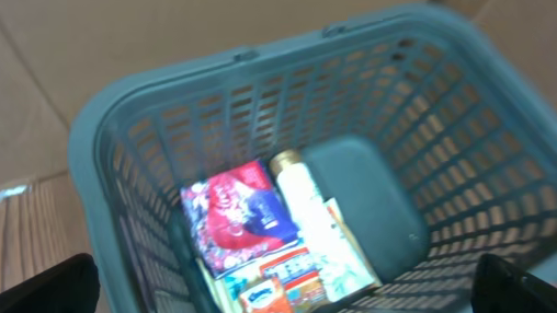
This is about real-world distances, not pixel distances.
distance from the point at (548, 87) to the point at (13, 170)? Around 29.6 inches.
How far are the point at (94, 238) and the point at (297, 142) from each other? Around 13.7 inches.
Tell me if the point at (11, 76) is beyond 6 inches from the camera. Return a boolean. True
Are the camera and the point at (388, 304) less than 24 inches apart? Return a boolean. True
